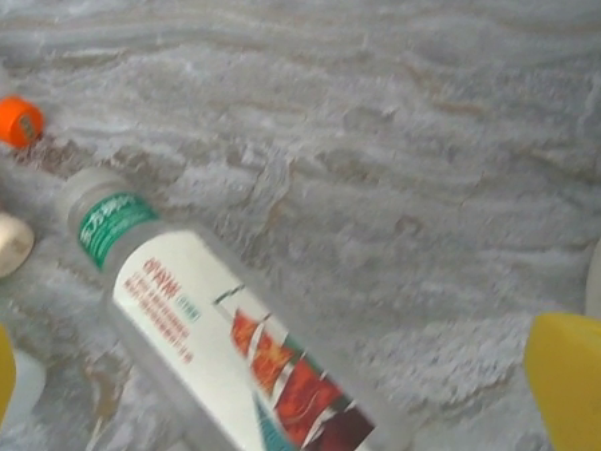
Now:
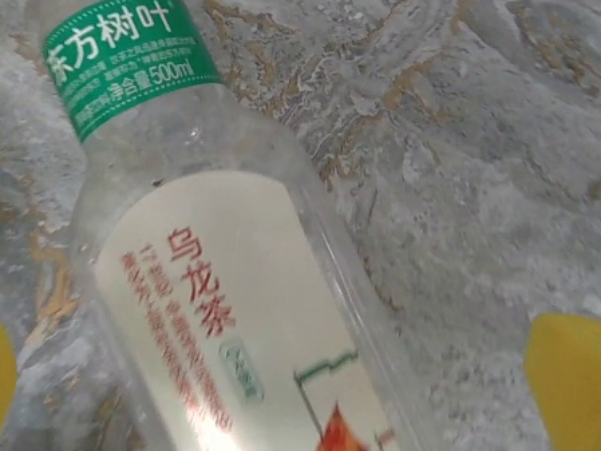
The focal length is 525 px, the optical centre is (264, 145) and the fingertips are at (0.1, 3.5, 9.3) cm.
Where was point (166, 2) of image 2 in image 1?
[135, 198]
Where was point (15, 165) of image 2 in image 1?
[66, 329]
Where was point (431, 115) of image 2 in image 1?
[296, 221]
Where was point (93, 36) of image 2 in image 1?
[100, 214]
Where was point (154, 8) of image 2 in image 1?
[126, 197]
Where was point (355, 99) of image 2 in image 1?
[251, 228]
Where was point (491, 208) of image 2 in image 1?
[347, 256]
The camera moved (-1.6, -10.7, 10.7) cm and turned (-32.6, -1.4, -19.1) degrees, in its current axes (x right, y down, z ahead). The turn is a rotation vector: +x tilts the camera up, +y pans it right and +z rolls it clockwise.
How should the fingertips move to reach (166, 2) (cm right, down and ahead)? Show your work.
Match in image 1: (135, 198)
Lens distortion: small
Corrected for the turn = (135, 198) rotated by (32.6, 1.4, 19.1) degrees = (175, -167)
Shift in y = -167 - 2 = -169 px
Pixels from centre = -167 - 145 = -312 px
Depth = (focal length × move down - pixels from centre × move ahead) / shift = (525 × (-10.7) - (-312) × 10.7) / (-169) = (-5617.5 - (-3338.4)) / (-169) = -2279.1 / (-169) = 13.5 cm
Right of the camera = (x - centre x) × depth / focal length = (166 - 264) × 13.5 / 525 = -2.5 cm
Down from the camera = (y - centre y) × depth / focal length = (2 - 145) × 13.5 / 525 = -3.7 cm
Offset = (right, down, depth) - fingertips = (-2.5, -3.7, 13.5) - (0.1, 3.5, 9.3) = (-2.6, -7.2, 4.2) cm
Is that point where the fingertips would close? no
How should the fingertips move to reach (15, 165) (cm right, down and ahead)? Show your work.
Match in image 1: (66, 329)
Lens distortion: small
Corrected for the turn = (66, 329) rotated by (32.6, 1.4, 19.1) degrees = (82, -47)
Shift in y = -47 - 165 = -212 px
Pixels from centre = -47 - 145 = -192 px
Depth = (focal length × move down - pixels from centre × move ahead) / shift = (525 × (-10.7) - (-192) × 10.7) / (-212) = (-5617.5 - (-2054.4)) / (-212) = -3563.1 / (-212) = 16.8 cm
Right of the camera = (x - centre x) × depth / focal length = (15 - 264) × 16.8 / 525 = -8.0 cm
Down from the camera = (y - centre y) × depth / focal length = (165 - 145) × 16.8 / 525 = 0.6 cm
Offset = (right, down, depth) - fingertips = (-8.0, 0.6, 16.8) - (0.1, 3.5, 9.3) = (-8.1, -2.9, 7.5) cm
Is that point where the fingertips would close? no
